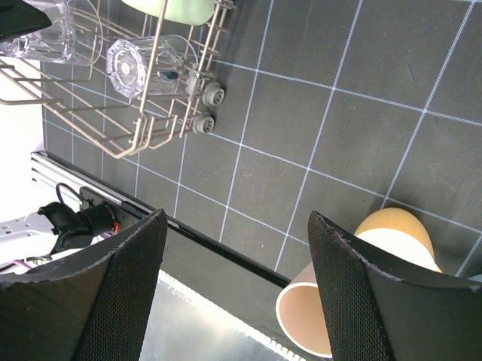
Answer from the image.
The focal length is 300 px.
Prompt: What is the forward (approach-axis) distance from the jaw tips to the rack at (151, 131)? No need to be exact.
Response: 19 cm

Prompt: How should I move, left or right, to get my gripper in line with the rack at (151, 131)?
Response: left

